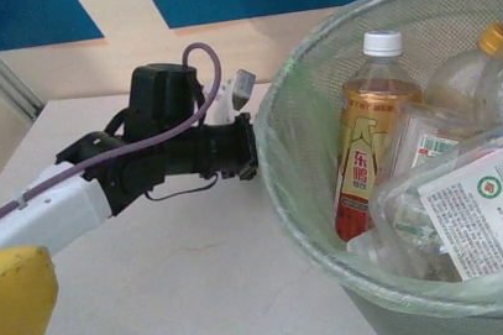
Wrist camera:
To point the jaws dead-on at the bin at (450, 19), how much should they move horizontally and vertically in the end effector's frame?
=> Right: 13.1 centimeters / down: 4.9 centimeters
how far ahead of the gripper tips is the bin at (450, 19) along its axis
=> 32.1 centimeters
